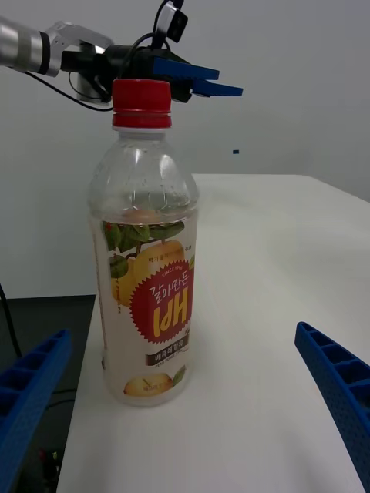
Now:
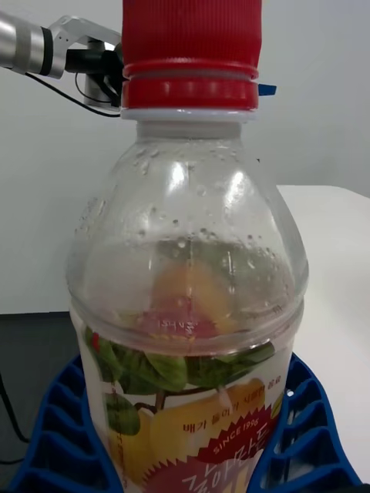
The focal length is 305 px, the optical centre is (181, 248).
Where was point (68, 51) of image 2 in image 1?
[63, 53]
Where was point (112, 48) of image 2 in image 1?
[102, 51]
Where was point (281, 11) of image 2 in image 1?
[258, 11]
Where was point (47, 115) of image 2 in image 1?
[35, 105]
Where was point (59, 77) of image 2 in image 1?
[55, 75]
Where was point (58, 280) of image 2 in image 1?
[47, 266]
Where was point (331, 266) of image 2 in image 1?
[286, 239]
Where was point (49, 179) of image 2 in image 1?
[37, 167]
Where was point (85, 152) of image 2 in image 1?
[72, 141]
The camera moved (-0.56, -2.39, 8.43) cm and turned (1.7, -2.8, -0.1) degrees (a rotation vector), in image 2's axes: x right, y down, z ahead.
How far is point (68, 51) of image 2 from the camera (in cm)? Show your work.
Match in image 1: (63, 53)
Lens distortion: too large to triangulate
Estimated depth ≈ 46.9 cm
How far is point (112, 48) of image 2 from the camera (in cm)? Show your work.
Match in image 1: (102, 51)
Lens distortion: too large to triangulate
Estimated depth ≈ 48.1 cm
